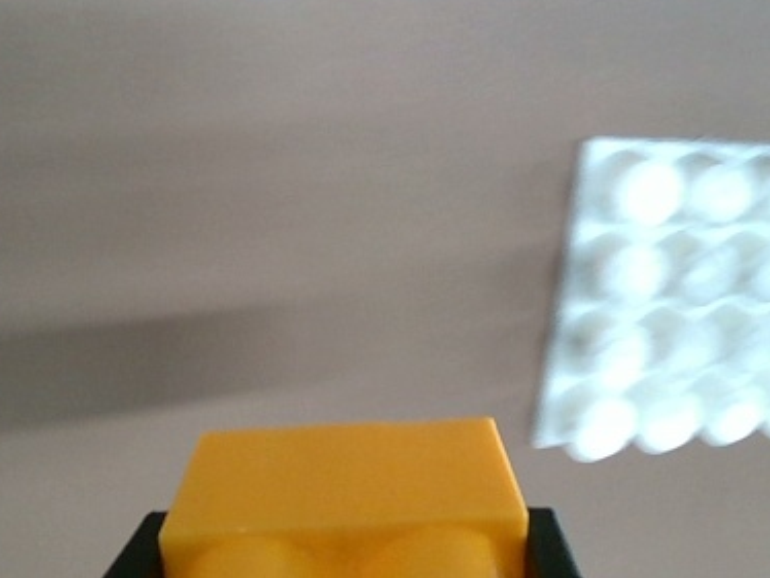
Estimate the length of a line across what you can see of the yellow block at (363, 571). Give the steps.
Physical size ≈ 6.1 cm
Edges: (165, 571), (521, 571)
Size in pixels = 521 - 165 = 356 px
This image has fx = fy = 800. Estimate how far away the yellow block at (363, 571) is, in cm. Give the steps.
Depth = focal length · physical size / size in pixels = 800 · 6.1 / 356 = 13.7 cm
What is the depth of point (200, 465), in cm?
15.4
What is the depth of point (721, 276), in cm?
31.4
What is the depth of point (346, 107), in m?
0.260
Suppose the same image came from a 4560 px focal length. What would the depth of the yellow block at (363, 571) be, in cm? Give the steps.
Depth = focal length · physical size / size in pixels = 4560 · 6.1 / 356 = 78.1 cm
